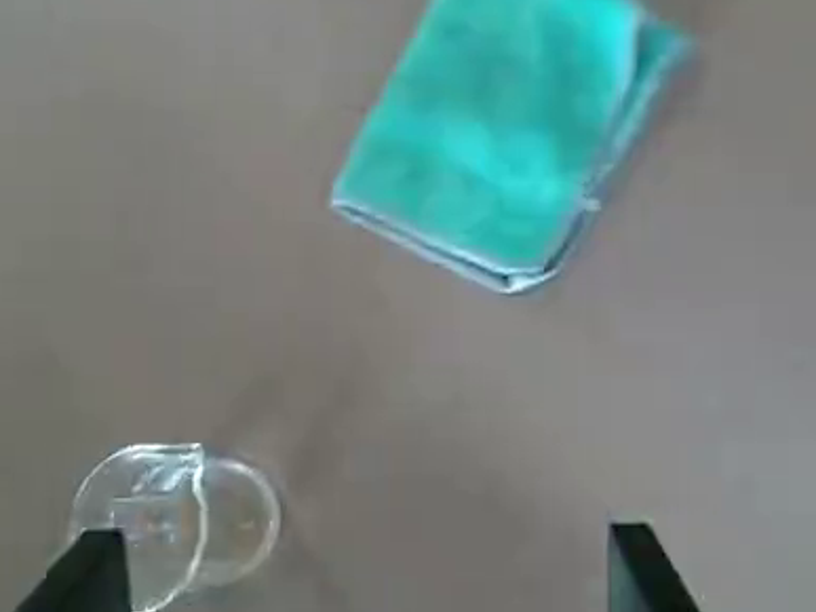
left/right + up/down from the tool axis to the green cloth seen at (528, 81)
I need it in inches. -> 2.2in to the right, then 4.0in up
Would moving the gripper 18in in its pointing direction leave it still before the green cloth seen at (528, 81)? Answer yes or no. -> no
